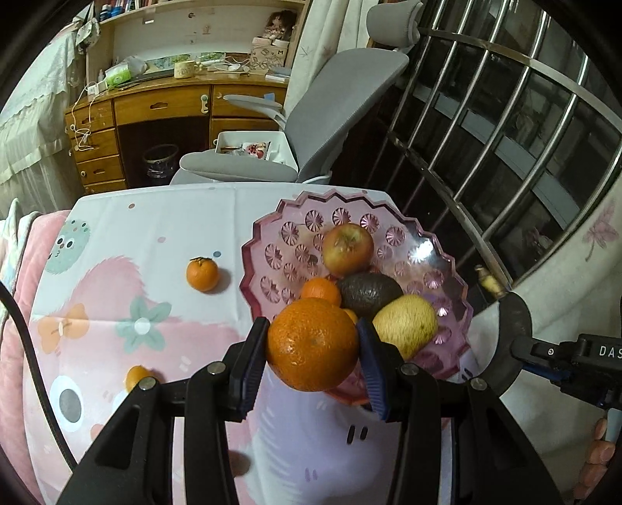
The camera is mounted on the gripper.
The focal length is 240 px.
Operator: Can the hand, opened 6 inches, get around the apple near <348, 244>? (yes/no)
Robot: Yes
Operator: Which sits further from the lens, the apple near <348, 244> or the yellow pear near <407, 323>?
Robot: The more distant is the apple.
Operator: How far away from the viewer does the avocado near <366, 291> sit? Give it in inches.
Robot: I'd say 10.1 inches.
